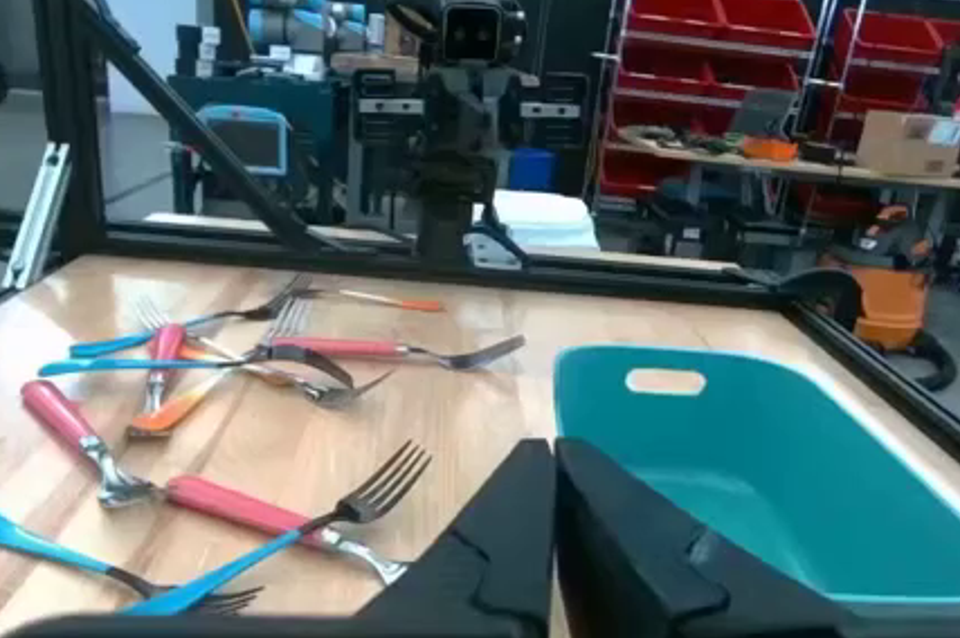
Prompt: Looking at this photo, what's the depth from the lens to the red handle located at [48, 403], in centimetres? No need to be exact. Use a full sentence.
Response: Measured from the camera, the red handle located at [48, 403] is 43 centimetres away.

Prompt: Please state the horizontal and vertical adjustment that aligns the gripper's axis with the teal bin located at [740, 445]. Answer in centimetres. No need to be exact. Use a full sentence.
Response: It's 14 centimetres right and 15 centimetres down in the gripper's frame.

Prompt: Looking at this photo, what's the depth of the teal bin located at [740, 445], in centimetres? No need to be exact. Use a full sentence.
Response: Measured from the camera, the teal bin is 42 centimetres away.

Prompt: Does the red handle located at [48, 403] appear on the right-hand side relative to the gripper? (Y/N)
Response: N

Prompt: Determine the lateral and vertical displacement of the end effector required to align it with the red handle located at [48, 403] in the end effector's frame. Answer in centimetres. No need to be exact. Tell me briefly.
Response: The gripper should go 27 centimetres left and 13 centimetres down.

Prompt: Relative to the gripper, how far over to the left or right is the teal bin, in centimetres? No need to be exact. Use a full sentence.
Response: The lateral offset of the teal bin from the gripper fingertips is 14 centimetres right.

